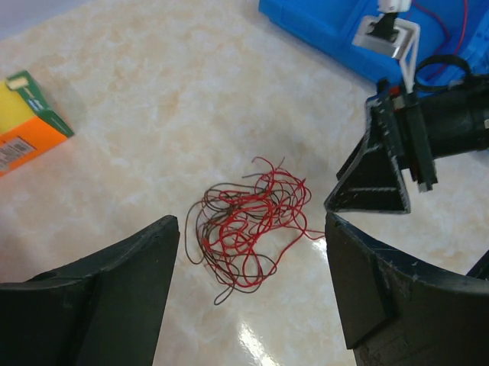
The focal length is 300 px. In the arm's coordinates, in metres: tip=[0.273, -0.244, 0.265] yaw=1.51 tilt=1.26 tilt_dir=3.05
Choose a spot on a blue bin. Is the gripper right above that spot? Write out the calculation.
Blue bin: pixel (326, 24)
Going straight down, the gripper lands at: (237, 271)
Error right in the picture ~ 0.128 m
Error up in the picture ~ 0.351 m
Picture right, in the arm's axes = (cos(yaw), sin(yaw)) = (cos(1.51), sin(1.51)) = (0.061, 0.998)
Picture up, in the arm's axes = (-sin(yaw), cos(yaw)) = (-0.998, 0.061)
Move = error right * picture right + error up * picture up = 0.128 * (0.061, 0.998) + 0.351 * (-0.998, 0.061) = (-0.342, 0.149) m
Goal = tip + move = (0.273, -0.244) + (-0.342, 0.149) = (-0.069, -0.095) m
Length of the move = sqrt((-0.342)**2 + 0.149**2) = 0.373 m
Lined up (within 0.02 m)? 0.373 >= 0.02, so no
